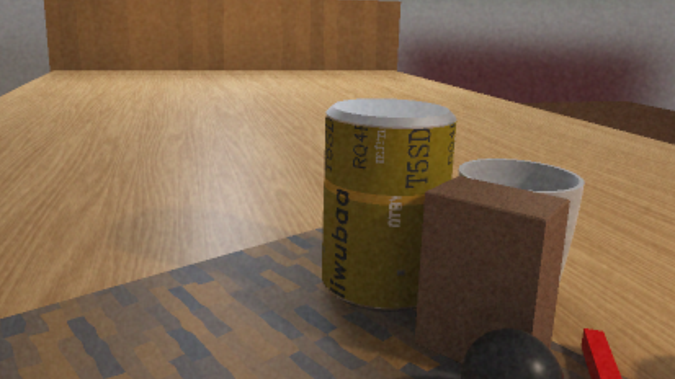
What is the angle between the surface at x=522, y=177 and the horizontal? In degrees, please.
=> 87°
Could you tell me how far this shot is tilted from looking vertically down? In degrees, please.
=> 72°
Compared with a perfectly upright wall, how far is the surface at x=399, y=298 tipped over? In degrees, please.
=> 0°
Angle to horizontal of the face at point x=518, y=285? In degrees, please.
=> 90°
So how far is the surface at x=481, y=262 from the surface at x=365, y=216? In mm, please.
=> 68 mm
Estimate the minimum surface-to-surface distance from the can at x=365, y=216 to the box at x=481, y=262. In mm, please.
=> 11 mm
